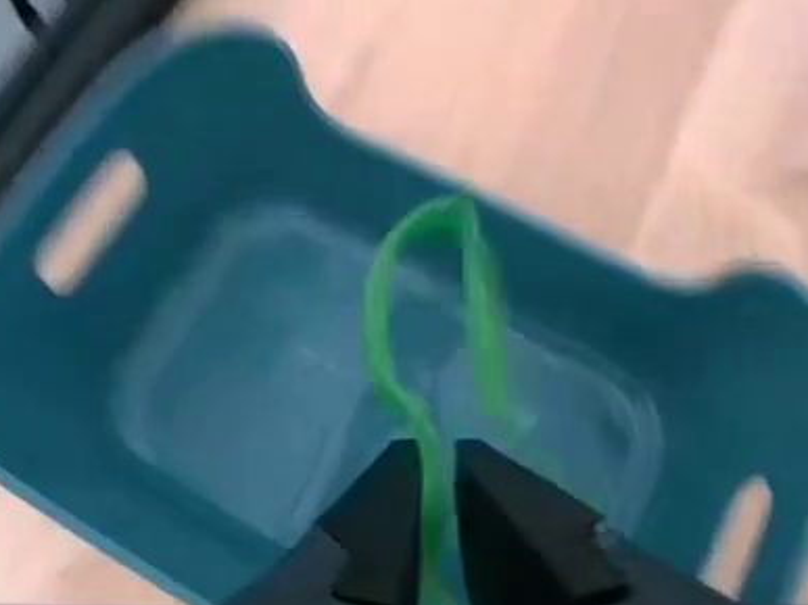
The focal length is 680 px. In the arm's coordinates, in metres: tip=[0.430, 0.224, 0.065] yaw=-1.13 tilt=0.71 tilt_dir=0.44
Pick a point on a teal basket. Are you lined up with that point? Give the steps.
Teal basket: at (19, 357)
Going straight down, the gripper lands at: (422, 528)
Error right in the picture ≈ -0.083 m
Error up in the picture ≈ 0.029 m
Picture right, in the arm's axes = (cos(yaw), sin(yaw)) = (cos(-1.13), sin(-1.13)) = (0.427, -0.904)
Picture up, in the arm's axes = (-sin(yaw), cos(yaw)) = (0.904, 0.427)
Move = error right · picture right + error up · picture up = -0.083 · (0.427, -0.904) + 0.029 · (0.904, 0.427) = (-0.009, 0.087) m
New position = tip + move = (0.430, 0.224) + (-0.009, 0.087) = (0.421, 0.311) m
Length of the move = √((-0.009)² + 0.087²) = 0.087 m
Lined up (within 0.02 m)? 0.087 ≥ 0.02, so no
